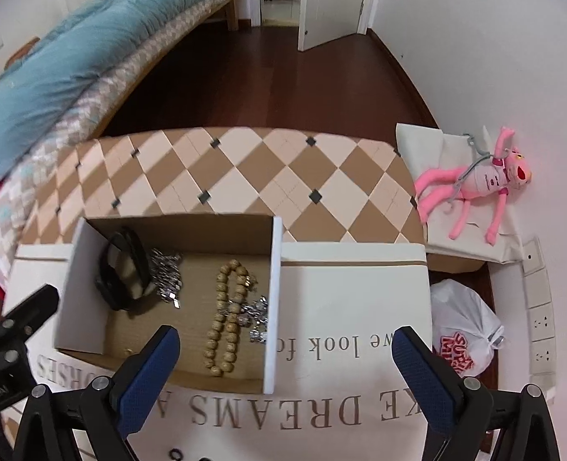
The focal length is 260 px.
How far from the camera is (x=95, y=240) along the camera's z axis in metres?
0.193

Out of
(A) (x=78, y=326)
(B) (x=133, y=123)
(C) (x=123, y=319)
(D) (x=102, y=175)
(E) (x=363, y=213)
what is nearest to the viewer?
(A) (x=78, y=326)

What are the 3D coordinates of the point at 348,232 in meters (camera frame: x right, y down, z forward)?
(0.066, 0.002, 0.255)

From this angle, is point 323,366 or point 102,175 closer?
point 323,366

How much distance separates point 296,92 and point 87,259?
3.867ft

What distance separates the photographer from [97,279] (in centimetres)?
18.2

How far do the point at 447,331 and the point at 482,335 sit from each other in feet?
0.324

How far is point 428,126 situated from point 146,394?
1294 millimetres

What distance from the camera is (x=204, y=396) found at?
0.592 feet

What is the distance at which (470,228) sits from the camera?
55.3cm

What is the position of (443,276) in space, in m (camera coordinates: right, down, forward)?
(0.498, 0.131, 0.678)

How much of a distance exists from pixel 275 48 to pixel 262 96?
0.637 meters

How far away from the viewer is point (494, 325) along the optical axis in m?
0.443

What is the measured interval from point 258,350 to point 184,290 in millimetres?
89

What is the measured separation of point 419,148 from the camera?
658mm

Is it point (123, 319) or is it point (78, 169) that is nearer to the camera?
point (123, 319)

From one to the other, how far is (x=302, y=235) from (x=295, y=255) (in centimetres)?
2.2

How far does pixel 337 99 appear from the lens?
1.094 meters

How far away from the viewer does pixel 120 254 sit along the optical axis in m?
0.235

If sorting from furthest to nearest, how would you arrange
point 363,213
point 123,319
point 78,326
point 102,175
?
point 102,175 > point 363,213 > point 123,319 > point 78,326

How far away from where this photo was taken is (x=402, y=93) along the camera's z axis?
1.181 metres

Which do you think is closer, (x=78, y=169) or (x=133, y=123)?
(x=78, y=169)

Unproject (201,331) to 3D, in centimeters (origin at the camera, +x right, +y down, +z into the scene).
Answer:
(-7.3, 8.8, 20.7)
